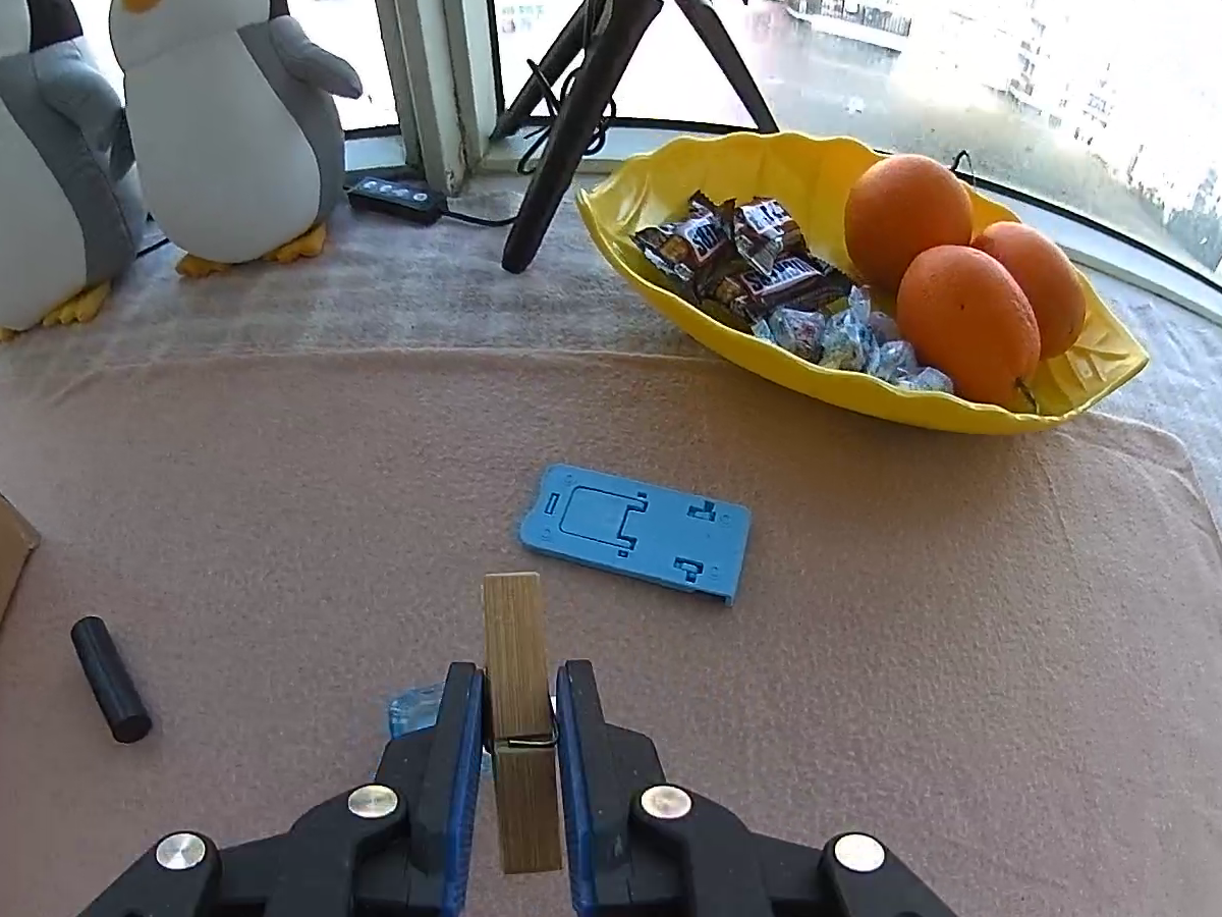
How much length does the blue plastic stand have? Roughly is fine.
78 millimetres
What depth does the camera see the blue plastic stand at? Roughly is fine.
217 millimetres
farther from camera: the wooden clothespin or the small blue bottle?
the small blue bottle
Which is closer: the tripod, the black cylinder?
the black cylinder
